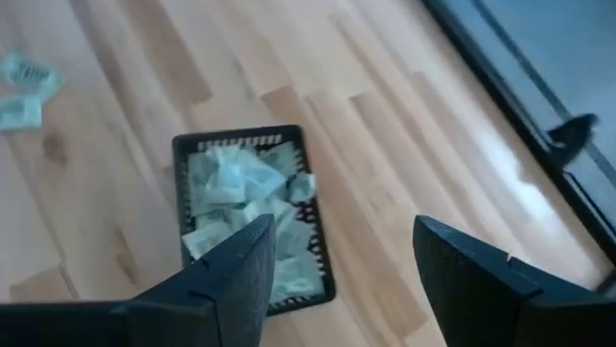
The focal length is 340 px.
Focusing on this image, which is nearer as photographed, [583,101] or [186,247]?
[186,247]

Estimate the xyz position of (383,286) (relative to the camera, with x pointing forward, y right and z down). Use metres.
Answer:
(0.338, 0.074, 0.111)

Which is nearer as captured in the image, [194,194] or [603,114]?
[194,194]

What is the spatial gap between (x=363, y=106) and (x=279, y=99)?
9.9 centimetres

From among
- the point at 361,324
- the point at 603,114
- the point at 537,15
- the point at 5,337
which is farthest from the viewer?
the point at 537,15

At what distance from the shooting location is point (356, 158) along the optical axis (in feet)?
1.236

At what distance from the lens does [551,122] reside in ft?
5.208

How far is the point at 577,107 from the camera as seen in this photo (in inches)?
64.79

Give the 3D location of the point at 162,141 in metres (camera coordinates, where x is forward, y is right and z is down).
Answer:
(0.339, -0.143, -0.032)

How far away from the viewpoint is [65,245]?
0.965 feet

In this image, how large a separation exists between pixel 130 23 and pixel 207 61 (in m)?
0.091

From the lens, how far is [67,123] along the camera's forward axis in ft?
1.068

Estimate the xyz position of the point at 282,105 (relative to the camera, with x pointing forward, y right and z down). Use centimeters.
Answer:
(37.8, -2.8, -7.5)

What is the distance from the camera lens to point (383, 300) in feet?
1.094

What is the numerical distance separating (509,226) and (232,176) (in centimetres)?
31.6

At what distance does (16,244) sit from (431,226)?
0.339 metres

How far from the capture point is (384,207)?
36.5 cm

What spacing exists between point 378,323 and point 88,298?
25.4 cm

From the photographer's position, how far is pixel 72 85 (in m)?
0.337

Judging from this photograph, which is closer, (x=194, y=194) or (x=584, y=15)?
(x=194, y=194)

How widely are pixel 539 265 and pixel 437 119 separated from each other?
0.664 feet

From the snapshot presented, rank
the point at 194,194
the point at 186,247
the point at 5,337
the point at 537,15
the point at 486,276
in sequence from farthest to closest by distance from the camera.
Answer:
the point at 537,15, the point at 194,194, the point at 186,247, the point at 486,276, the point at 5,337

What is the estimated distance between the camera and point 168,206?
0.321 meters
